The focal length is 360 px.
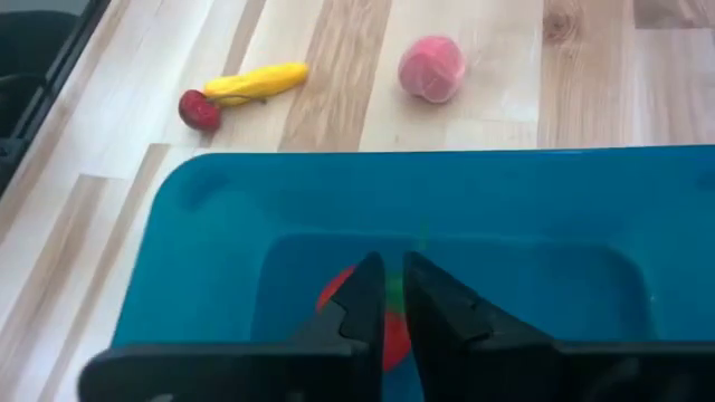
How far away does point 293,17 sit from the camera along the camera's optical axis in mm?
236

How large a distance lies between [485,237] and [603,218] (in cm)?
4.5

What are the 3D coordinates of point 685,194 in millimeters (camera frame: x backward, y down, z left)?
(-112, -2, -102)

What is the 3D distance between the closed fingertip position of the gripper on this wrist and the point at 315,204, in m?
0.056

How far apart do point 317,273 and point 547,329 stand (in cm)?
10.0

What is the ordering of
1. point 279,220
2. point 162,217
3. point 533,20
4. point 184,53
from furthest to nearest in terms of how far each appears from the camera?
point 184,53
point 533,20
point 279,220
point 162,217

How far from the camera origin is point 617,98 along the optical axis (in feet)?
0.565

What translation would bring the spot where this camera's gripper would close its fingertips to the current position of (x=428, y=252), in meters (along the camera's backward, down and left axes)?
(-0.054, 0.004, -0.021)

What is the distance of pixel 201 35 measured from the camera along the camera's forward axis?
24.8 centimetres

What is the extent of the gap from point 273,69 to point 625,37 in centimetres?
18.7

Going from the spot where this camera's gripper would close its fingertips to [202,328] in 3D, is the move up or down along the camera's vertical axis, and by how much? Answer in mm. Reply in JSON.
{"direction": "down", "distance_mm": 30}

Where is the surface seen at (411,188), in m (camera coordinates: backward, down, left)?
(-0.134, -0.005, -0.020)

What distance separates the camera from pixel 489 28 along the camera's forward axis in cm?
20.2

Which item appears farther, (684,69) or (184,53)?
(184,53)

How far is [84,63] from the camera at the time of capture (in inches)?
10.34

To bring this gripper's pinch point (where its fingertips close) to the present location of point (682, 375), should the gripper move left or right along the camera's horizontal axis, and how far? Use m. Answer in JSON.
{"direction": "right", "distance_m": 0.021}

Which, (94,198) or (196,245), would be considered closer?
(196,245)

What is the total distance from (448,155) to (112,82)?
9.89 inches

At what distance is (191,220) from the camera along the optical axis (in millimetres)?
132

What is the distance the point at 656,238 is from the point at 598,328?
0.132 ft

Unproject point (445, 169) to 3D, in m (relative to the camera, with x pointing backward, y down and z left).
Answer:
(-0.120, -0.011, -0.029)

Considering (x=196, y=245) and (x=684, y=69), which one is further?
(x=684, y=69)

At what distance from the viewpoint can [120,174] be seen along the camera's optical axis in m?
0.217

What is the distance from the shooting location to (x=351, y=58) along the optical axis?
0.702ft

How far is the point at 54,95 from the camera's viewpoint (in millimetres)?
255

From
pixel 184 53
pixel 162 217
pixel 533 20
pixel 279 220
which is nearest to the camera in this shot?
pixel 162 217

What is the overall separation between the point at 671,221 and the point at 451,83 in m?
0.106
